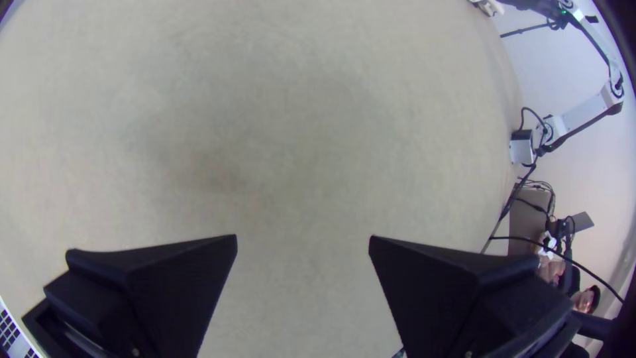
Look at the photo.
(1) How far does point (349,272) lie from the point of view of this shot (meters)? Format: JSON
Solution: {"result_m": 0.201}
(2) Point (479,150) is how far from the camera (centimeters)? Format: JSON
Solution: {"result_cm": 28.0}
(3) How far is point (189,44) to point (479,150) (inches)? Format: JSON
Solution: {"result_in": 15.8}
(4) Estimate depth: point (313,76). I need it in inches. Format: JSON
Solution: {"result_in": 7.0}
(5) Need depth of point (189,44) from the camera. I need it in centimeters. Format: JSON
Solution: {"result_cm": 13.9}
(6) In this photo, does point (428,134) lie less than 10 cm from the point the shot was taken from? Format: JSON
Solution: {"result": false}
